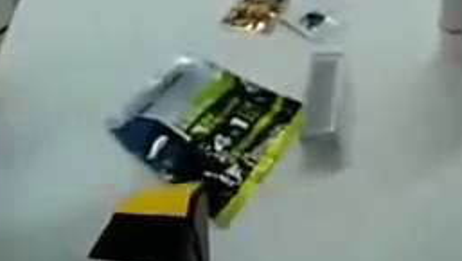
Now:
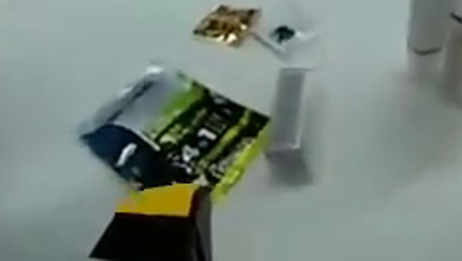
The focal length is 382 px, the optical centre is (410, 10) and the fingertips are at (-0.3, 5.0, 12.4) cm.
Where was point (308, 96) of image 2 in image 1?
[342, 80]
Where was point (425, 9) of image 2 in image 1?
out of view
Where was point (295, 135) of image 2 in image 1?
[330, 119]
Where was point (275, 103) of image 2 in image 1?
[308, 88]
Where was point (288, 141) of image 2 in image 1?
[322, 125]
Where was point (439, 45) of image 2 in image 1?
out of view
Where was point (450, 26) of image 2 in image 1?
out of view
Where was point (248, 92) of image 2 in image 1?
[280, 79]
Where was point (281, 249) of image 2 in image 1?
[314, 235]
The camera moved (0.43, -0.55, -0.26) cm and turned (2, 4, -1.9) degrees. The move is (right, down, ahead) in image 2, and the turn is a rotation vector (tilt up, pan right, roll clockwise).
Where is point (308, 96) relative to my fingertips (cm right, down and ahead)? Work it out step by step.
In image 1: (342, 80)
Lens distortion: small
Corrected for the turn = (342, 80) rotated by (-2, -4, 1.9) degrees = (311, 92)
Parallax in y = 92 − 96 = -4 px, too small to triangulate
Depth by eye ≈ 31.5 cm
Right of the camera ≈ -8.8 cm
Down from the camera ≈ 7.4 cm
From the fingertips = (right, down, depth) − fingertips = (-8.8, 7.4, 31.5) − (-0.3, 5.0, 12.4) = (-8.5, 2.4, 19.1) cm
Would the fingertips close on that exact spot? no
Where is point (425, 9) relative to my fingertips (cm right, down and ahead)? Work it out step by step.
In image 1: out of view, so can't triangulate
Depth by eye ≈ 30.4 cm
Right of the camera = (x − centre x) × depth / focal length = (425 − 410) × 30.4 / 382 = 1.2 cm
Down from the camera = (y − centre y) × depth / focal length = (9 − 10) × 30.4 / 382 = -0.1 cm
From the fingertips = (right, down, depth) − fingertips = (1.2, -0.1, 30.4) − (-0.3, 5.0, 12.4) = (1.5, -5.1, 18.0) cm
Would the fingertips close on that exact spot? no
